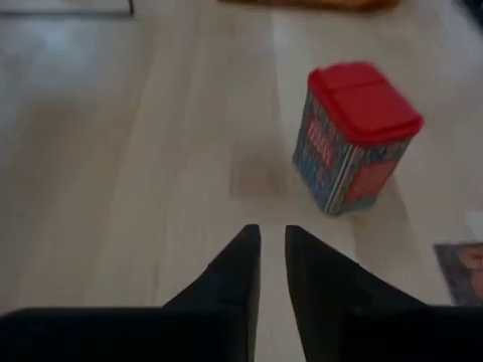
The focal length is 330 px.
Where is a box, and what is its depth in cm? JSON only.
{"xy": [360, 121], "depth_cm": 17.2}
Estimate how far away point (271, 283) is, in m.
0.203
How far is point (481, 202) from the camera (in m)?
0.239
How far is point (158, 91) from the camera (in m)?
0.313
